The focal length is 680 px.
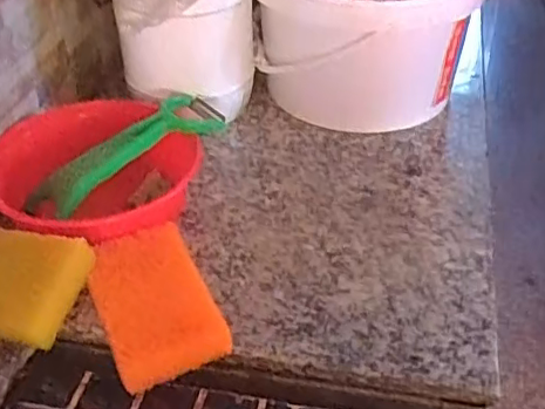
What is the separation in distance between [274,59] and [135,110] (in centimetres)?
17.8

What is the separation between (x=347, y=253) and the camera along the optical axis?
558 mm

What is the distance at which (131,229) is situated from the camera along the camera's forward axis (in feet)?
1.747

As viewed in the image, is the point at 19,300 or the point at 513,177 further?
the point at 513,177

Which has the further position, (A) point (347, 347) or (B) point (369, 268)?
(B) point (369, 268)

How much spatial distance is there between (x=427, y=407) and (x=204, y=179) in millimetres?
292

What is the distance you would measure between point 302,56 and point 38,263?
1.134ft

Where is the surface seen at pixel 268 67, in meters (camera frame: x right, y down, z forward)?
(-0.004, -0.146, 0.726)

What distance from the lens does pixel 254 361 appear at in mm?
477

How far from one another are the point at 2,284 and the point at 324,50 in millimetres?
374

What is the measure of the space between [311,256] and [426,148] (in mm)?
209

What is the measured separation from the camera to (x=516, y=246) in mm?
1611

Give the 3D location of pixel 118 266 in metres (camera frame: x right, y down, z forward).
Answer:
(-0.111, 0.045, 0.504)

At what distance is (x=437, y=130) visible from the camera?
71.4 centimetres

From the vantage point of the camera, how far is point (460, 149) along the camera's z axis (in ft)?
2.221

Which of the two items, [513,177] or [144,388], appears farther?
[513,177]

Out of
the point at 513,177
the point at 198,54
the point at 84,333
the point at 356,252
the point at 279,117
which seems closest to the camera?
the point at 84,333

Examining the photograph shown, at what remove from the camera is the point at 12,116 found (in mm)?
613

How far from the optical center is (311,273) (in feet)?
1.772

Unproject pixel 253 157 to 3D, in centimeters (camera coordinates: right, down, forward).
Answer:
(-1.8, -4.5, 66.3)

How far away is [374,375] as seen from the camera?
0.462 meters

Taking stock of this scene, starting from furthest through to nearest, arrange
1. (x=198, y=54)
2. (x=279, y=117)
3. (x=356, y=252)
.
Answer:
1. (x=279, y=117)
2. (x=198, y=54)
3. (x=356, y=252)

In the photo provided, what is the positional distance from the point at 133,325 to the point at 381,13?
35.4 centimetres
